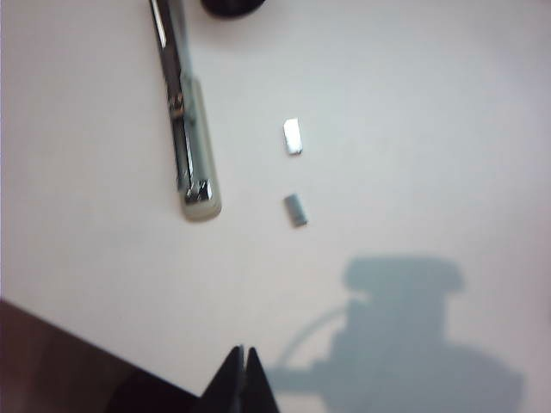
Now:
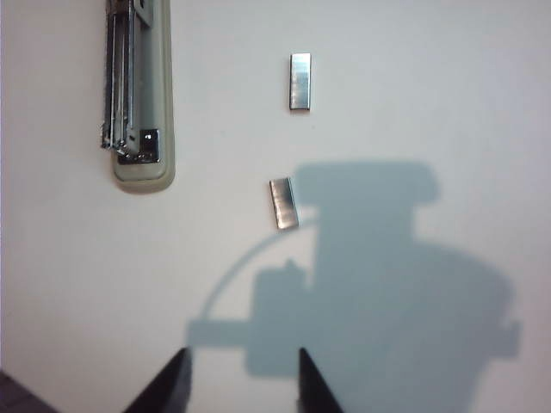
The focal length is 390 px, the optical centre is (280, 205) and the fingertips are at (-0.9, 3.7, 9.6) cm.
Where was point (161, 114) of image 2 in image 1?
[208, 171]
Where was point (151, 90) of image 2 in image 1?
[201, 158]
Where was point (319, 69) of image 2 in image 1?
[304, 126]
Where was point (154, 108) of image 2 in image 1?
[204, 168]
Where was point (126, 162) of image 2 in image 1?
[190, 202]
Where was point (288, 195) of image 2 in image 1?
[296, 204]
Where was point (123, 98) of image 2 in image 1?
[186, 163]
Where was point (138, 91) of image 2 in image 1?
[194, 159]
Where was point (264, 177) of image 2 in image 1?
[279, 196]
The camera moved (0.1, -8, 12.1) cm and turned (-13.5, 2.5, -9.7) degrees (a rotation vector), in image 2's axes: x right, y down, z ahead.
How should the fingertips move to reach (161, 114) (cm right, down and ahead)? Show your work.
Match in image 1: (208, 171)
Lens distortion: small
Corrected for the turn = (208, 171) rotated by (13.5, -2.5, 9.7) degrees = (201, 60)
Parallax in y = 60 − 114 = -54 px
Pixels from centre = 60 − 205 = -145 px
Depth = (focal length × move down − pixels from centre × move ahead) ÷ parallax = (390 × (-8) − (-145) × 12.1) ÷ (-54) = (-3120 − (-1754.5)) ÷ (-54) = -1365.5 ÷ (-54) = 25.3 cm
Right of the camera = (x − centre x) × depth ÷ focal length = (161 − 280) × 25.3 ÷ 390 = -7.7 cm
Down from the camera = (y − centre y) × depth ÷ focal length = (114 − 205) × 25.3 ÷ 390 = -5.9 cm
Offset = (right, down, depth) − fingertips = (-7.7, -5.9, 25.3) − (-0.9, 3.7, 9.6) = (-6.8, -9.6, 15.7) cm
Between the fingers? no
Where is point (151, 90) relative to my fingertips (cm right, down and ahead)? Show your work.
Match in image 1: (201, 158)
Lens distortion: small
Corrected for the turn = (201, 158) rotated by (13.5, -2.5, 9.7) degrees = (195, 44)
Parallax in y = 44 − 90 = -46 px
Pixels from centre = 44 − 205 = -161 px
Depth = (focal length × move down − pixels from centre × move ahead) ÷ parallax = (390 × (-8) − (-161) × 12.1) ÷ (-46) = (-3120 − (-1948.1)) ÷ (-46) = -1171.9 ÷ (-46) = 25.5 cm
Right of the camera = (x − centre x) × depth ÷ focal length = (151 − 280) × 25.5 ÷ 390 = -8.4 cm
Down from the camera = (y − centre y) × depth ÷ focal length = (90 − 205) × 25.5 ÷ 390 = -7.5 cm
Offset = (right, down, depth) − fingertips = (-8.4, -7.5, 25.5) − (-0.9, 3.7, 9.6) = (-7.5, -11.2, 15.9) cm
Between the fingers? no
